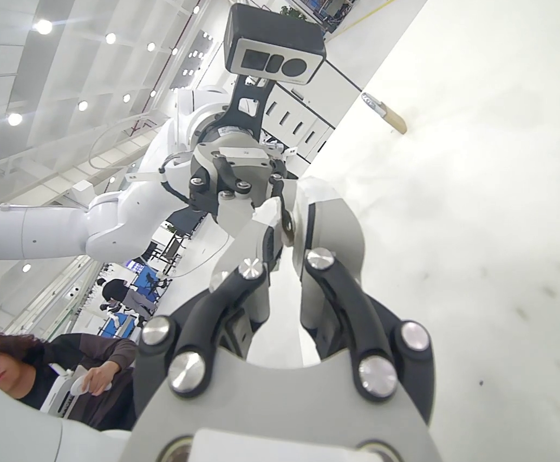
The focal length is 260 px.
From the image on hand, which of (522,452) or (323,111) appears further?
(323,111)

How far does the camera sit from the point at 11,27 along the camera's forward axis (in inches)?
89.65

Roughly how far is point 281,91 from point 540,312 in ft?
6.340

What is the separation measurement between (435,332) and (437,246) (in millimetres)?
61

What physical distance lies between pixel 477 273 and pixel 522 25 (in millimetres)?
243

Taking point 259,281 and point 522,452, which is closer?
point 259,281

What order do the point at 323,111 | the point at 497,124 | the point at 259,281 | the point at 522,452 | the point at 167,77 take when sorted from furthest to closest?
the point at 167,77 → the point at 323,111 → the point at 497,124 → the point at 522,452 → the point at 259,281

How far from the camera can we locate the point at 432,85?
0.955ft

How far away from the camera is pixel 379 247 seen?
24.7cm

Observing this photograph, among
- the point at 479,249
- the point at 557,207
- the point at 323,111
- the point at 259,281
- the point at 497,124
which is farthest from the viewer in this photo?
the point at 323,111

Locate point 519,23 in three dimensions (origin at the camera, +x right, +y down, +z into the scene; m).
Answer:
(0.230, -0.195, 0.210)

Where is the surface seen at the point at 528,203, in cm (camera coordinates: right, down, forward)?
(15.0, -1.6, 15.2)

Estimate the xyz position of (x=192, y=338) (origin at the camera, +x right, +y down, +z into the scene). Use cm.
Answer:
(-2.2, 2.7, 6.9)

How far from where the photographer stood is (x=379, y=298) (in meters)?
0.220

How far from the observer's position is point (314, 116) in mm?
1898

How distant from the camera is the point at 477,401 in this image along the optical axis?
135mm

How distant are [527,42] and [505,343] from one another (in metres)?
0.249

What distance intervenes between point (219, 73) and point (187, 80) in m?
0.771

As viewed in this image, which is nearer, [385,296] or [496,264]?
[496,264]

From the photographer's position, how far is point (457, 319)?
0.161 m

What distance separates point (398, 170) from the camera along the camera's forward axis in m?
0.276

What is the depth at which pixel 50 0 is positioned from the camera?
8.052ft

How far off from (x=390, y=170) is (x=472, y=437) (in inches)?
9.19
